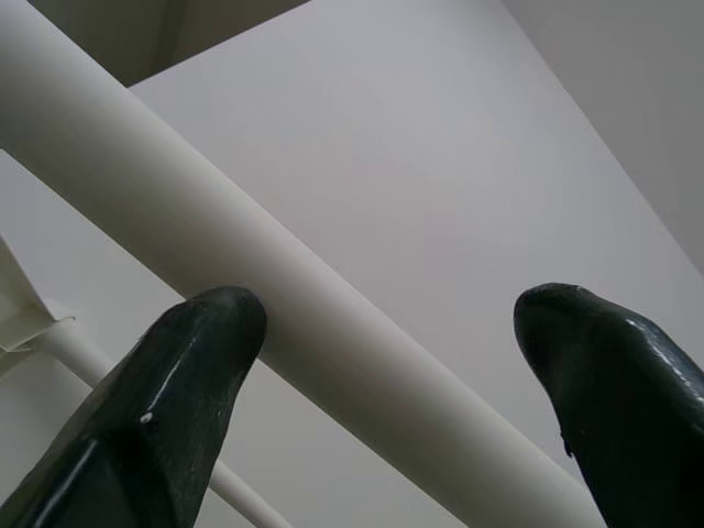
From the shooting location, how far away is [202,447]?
0.070 meters

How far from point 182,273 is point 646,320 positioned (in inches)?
3.44

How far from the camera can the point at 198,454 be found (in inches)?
2.70

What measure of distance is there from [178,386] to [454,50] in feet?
2.783

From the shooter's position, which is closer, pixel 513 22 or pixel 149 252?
pixel 149 252

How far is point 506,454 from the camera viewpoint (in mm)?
98

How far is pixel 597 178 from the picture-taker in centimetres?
83.7

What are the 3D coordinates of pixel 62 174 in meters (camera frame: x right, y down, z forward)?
(-0.058, -0.016, 0.088)

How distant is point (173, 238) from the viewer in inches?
3.64

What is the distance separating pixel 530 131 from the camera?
80.6cm

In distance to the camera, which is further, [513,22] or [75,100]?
[513,22]

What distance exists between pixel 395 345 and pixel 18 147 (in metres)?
0.088

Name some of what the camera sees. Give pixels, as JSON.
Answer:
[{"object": "pale wall", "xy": [440, 155]}]

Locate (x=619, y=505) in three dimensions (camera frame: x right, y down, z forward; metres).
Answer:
(0.041, 0.039, 0.068)

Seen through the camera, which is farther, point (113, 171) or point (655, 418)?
point (113, 171)

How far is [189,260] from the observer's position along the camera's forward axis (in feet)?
0.308

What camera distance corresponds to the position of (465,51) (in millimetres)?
799
